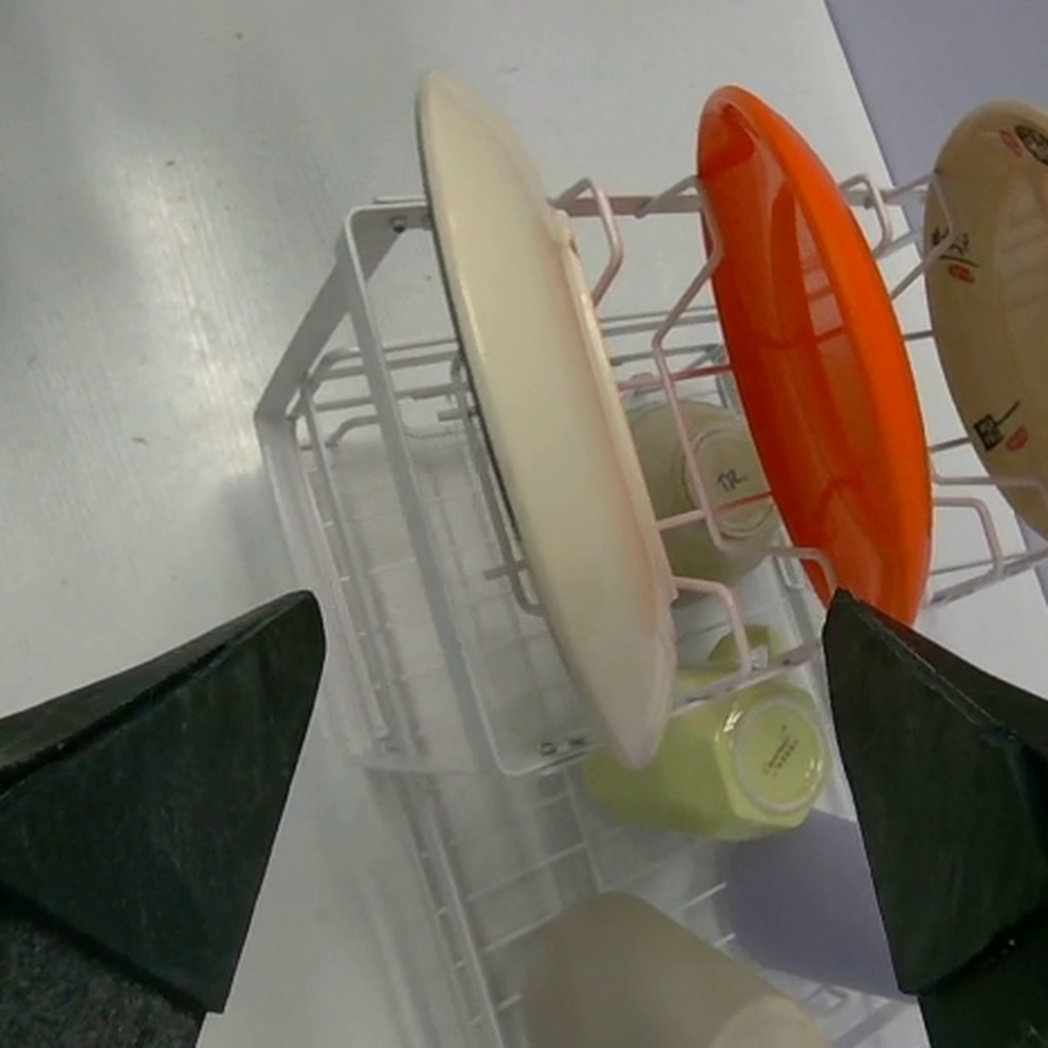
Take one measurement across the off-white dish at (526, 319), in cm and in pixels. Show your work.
Real size: about 13.2 cm
Opposite edges: (456, 81), (652, 758)
Size in pixels = sqrt((652 - 456)^2 + (758 - 81)^2) = 705 px
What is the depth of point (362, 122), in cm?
50.7
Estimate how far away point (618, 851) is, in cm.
49.3
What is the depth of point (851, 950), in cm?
39.9
